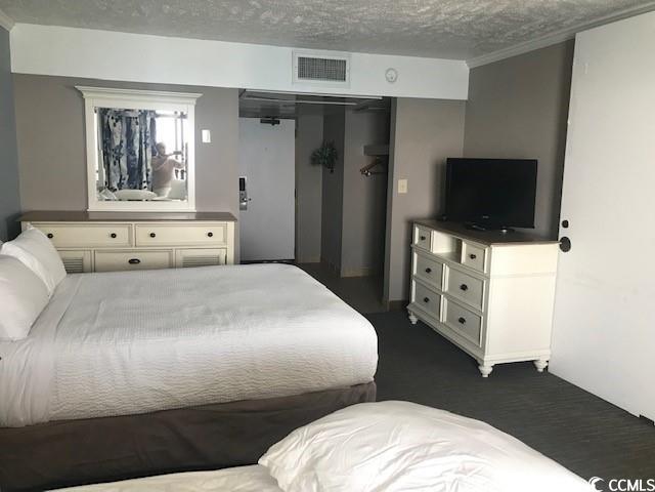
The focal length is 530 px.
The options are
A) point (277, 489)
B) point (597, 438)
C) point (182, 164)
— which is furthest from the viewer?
point (182, 164)

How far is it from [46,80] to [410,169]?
10.4 ft

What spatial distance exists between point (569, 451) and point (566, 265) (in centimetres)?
135

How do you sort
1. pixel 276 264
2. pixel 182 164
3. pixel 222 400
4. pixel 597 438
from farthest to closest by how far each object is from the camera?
1. pixel 182 164
2. pixel 276 264
3. pixel 597 438
4. pixel 222 400

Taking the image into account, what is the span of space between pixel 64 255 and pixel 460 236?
2.93m

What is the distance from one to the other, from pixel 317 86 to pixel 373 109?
4.13 ft

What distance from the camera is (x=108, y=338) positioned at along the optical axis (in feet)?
7.14

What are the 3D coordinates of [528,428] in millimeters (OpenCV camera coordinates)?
(1131, 1027, 2975)

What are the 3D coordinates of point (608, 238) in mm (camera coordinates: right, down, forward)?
(1753, -48, 3301)

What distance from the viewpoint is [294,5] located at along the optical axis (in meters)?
3.29

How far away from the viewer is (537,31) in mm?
3777

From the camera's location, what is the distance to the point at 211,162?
459 cm

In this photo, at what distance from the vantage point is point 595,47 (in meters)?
3.36

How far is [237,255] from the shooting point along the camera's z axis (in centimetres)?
464

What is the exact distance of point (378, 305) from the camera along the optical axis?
17.6 ft

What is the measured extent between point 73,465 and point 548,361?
3.11 meters

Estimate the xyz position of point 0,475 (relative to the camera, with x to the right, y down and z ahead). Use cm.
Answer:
(-127, 89, 205)

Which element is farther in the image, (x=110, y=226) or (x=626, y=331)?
(x=110, y=226)

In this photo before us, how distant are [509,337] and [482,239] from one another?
71 centimetres

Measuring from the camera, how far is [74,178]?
4.30 meters

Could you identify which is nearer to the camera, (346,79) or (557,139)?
(557,139)

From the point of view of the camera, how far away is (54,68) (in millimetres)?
4102

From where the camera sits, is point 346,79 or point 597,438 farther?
point 346,79
